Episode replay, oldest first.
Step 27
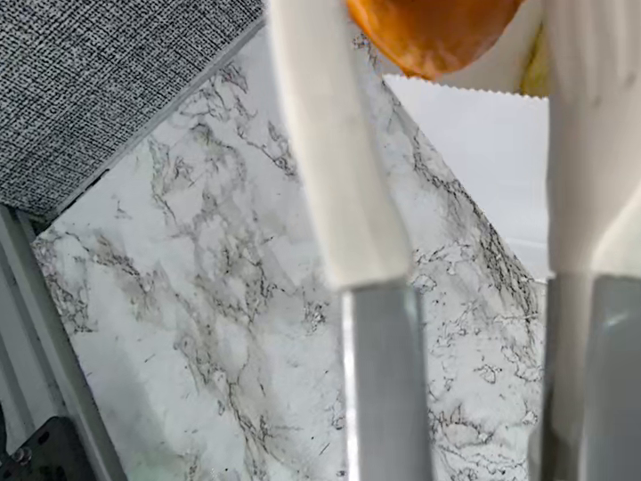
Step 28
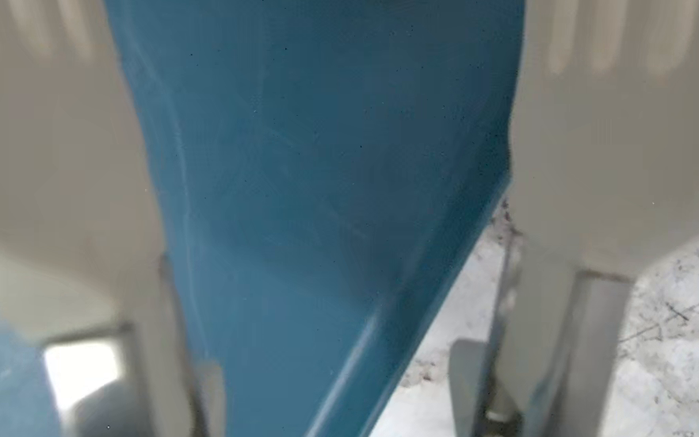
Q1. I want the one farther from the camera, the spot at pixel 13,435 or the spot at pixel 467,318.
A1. The spot at pixel 467,318

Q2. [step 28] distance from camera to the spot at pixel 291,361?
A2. About 13.5 centimetres

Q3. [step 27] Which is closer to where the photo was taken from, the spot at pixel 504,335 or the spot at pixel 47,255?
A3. The spot at pixel 504,335

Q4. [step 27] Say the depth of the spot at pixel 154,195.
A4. About 58.8 centimetres

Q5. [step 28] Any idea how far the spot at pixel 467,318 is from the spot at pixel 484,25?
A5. About 7.6 centimetres

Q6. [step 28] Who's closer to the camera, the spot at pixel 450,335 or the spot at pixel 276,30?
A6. The spot at pixel 276,30

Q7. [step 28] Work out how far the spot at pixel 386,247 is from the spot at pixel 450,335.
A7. About 3.9 centimetres

